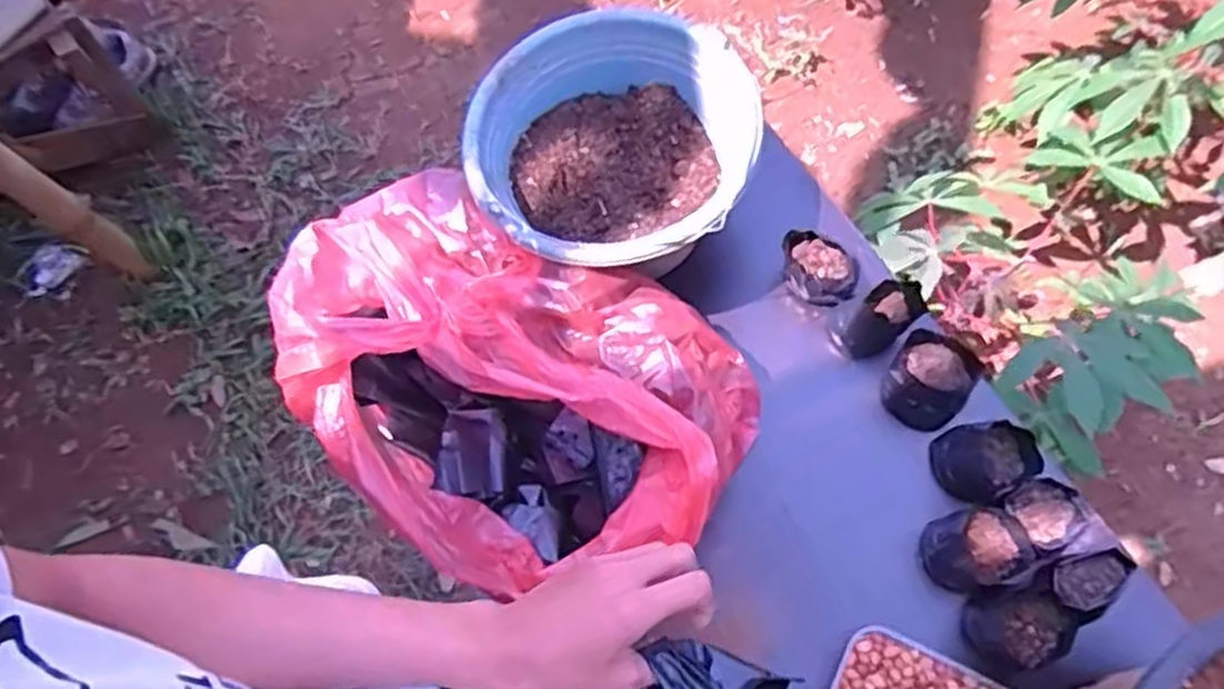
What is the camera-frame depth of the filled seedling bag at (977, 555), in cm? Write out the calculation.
Opposite edges: (918, 552), (1036, 552)
Real size parallel to the image plane ~ 9.9 cm
Size in the image = 1036 - 918 = 118 px
Focal length ~ 820 px
Depth = focal length * real size / size in the image = 820 * 9.9 / 118 = 68.8 cm
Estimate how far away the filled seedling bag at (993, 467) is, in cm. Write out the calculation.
Opposite edges: (929, 461), (1044, 461)
Real size parallel to the image plane ~ 10.0 cm
Size in the image = 1044 - 929 = 115 px
Depth = focal length * real size / size in the image = 820 * 10.0 / 115 = 71.3 cm
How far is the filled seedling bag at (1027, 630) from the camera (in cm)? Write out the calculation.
Opposite edges: (960, 625), (1081, 625)
Real size parallel to the image plane ~ 9.7 cm
Size in the image = 1081 - 960 = 121 px
Depth = focal length * real size / size in the image = 820 * 9.7 / 121 = 65.7 cm
